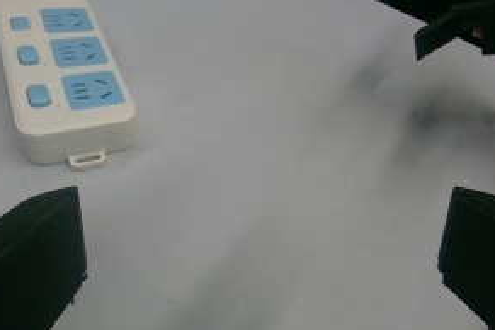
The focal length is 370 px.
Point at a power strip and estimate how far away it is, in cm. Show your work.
Location: (63, 73)
Endpoints: (6, 85), (117, 63)
Span in pixels = √((117 - 6)² + (85 - 63)²) = 113 px
True span ≈ 7.1 cm
Distance from the camera = focal length × true span / span in pixels = 370 × 7.1 / 113 = 23.2 cm
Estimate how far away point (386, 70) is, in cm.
39.5
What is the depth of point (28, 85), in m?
0.228
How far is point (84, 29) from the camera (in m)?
0.278
